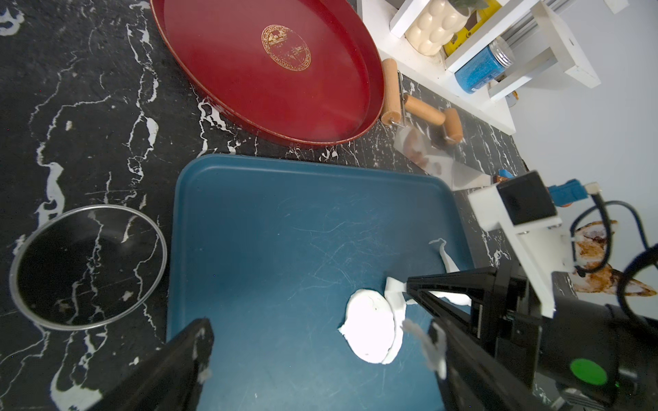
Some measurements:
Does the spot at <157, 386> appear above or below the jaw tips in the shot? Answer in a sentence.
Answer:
The spot at <157, 386> appears below the jaw tips in the shot.
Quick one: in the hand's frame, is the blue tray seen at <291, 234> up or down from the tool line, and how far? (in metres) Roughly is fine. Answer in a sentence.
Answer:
The up/down move of the end effector in its own frame that lines it up with the blue tray seen at <291, 234> is 0.05 m down.
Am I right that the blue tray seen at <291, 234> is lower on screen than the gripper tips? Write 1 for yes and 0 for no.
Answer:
0.
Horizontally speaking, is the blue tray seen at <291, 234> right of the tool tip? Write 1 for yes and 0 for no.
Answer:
0
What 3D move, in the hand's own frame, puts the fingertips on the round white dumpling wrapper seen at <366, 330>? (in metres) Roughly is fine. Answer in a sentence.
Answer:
In the end effector's own frame, reaching the round white dumpling wrapper seen at <366, 330> takes a move of 0.05 m to the right, 0.13 m down and 0.09 m forward.
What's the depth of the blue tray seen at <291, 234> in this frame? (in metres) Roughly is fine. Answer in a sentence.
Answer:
The z-distance from the camera to the blue tray seen at <291, 234> is 0.23 m.
